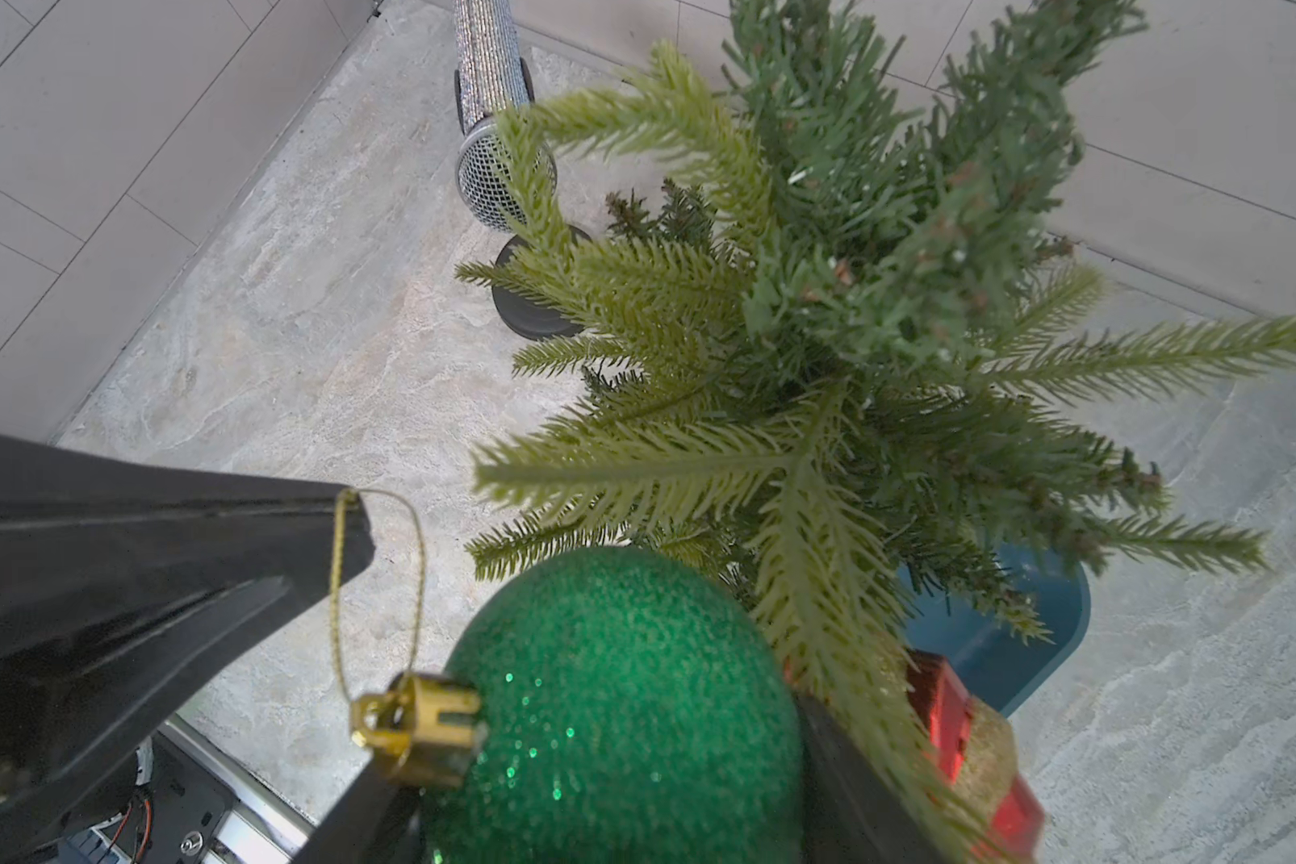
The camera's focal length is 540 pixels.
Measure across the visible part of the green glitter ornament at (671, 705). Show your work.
Real size ≈ 4.2 cm
Edges: (482, 705), (793, 705)
Apparent size = 793 - 482 = 311 px
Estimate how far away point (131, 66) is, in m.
0.51
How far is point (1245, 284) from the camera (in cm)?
47.2
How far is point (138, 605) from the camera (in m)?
0.09
